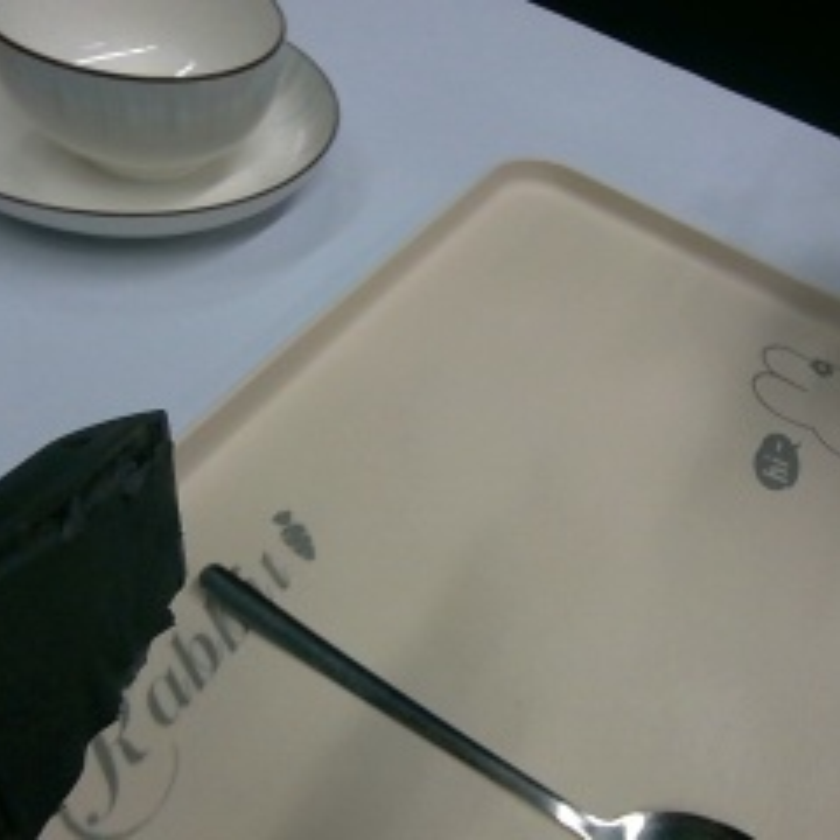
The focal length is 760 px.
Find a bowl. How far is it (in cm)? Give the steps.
Location: (141, 78)
Edges: (8, 89), (271, 89)
Span in pixels = 271 − 8 = 263 px
Physical span ≈ 9.4 cm
Depth = focal length × physical span / span in pixels = 760 × 9.4 / 263 = 27.2 cm
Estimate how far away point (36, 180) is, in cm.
31.4
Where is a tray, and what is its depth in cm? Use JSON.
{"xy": [554, 477], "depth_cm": 28.0}
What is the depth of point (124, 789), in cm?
18.9
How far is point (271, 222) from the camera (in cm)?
34.4
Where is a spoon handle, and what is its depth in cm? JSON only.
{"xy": [260, 614], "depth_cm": 22.1}
